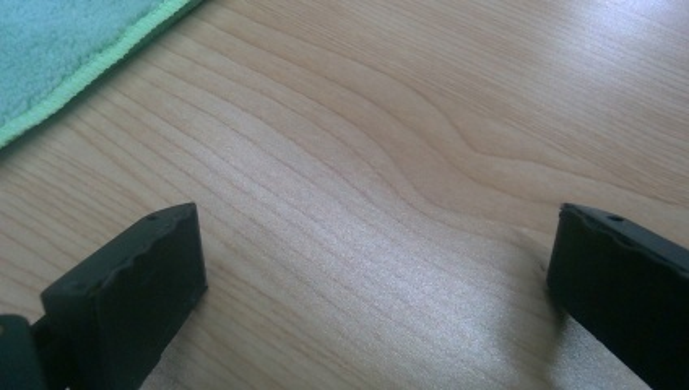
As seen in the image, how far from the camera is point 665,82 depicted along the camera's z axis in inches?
5.06

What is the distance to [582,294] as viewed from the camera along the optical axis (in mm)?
75

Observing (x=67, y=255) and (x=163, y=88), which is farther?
(x=163, y=88)

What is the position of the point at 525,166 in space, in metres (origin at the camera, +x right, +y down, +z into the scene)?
(0.058, -0.009, 0.113)

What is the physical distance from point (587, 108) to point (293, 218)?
0.358ft

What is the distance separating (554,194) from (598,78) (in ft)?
0.181

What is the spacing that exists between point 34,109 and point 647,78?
21.5cm

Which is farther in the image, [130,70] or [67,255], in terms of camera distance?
[130,70]

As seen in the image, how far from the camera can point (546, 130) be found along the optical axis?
0.391 ft

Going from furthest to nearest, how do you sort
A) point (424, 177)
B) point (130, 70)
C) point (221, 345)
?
point (130, 70), point (424, 177), point (221, 345)

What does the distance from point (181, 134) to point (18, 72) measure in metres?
0.061

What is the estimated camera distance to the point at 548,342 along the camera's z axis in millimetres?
91

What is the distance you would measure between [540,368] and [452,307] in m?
0.025

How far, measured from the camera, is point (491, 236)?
10.3 centimetres

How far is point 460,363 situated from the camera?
88 mm

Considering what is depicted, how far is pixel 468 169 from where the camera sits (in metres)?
0.113

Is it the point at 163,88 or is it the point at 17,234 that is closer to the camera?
the point at 17,234

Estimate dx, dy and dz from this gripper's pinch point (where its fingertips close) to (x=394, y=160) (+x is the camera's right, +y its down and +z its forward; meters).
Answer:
(0.007, -0.018, 0.001)

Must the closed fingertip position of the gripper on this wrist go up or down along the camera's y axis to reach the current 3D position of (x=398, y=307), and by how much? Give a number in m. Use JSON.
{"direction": "down", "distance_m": 0.024}

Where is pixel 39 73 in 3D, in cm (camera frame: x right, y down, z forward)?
(-10.4, -4.1, 12.0)

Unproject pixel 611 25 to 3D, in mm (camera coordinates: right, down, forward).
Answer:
(109, -69, 142)

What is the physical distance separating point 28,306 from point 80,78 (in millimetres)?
76

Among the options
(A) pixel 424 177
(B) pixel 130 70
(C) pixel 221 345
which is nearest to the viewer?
(C) pixel 221 345

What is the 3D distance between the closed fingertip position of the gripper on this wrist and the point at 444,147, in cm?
3.3

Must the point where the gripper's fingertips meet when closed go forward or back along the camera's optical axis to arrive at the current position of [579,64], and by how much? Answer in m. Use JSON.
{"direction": "forward", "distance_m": 0.020}

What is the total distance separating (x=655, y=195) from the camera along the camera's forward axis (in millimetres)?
109

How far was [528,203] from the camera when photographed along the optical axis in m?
0.107
